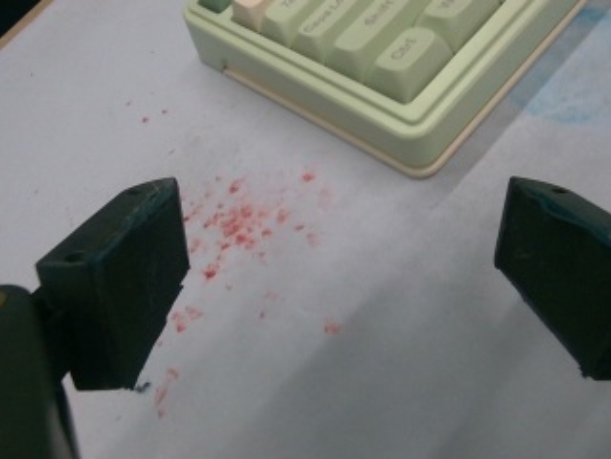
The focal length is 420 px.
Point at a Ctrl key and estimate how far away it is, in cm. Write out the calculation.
Position in the image: (417, 54)
Opposite edges: (389, 46), (426, 84)
Span in pixels = sqrt((426 - 389)^2 + (84 - 46)^2) = 53 px
Actual span ≈ 1.7 cm
Distance = focal length * actual span / span in pixels = 420 * 1.7 / 53 = 13.5 cm
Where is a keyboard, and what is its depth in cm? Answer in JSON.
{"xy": [396, 71], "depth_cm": 12.2}
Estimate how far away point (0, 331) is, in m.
0.060
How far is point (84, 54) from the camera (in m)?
0.276
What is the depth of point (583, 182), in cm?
11.7
